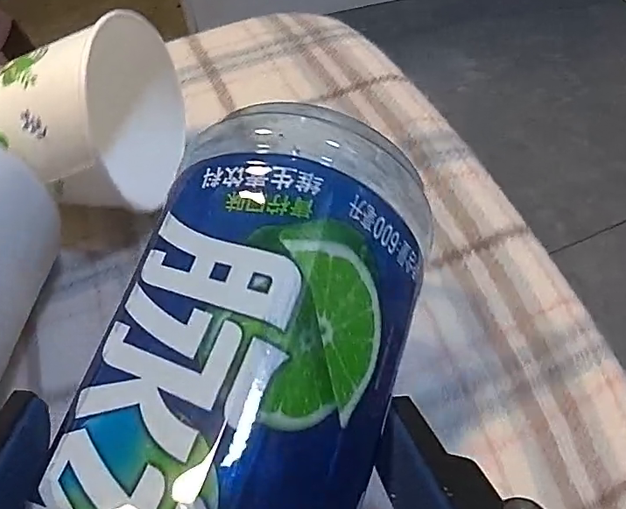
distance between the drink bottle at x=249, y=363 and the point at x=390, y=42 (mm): 1152
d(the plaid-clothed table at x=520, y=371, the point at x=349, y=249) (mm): 84
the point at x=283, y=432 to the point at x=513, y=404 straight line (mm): 90
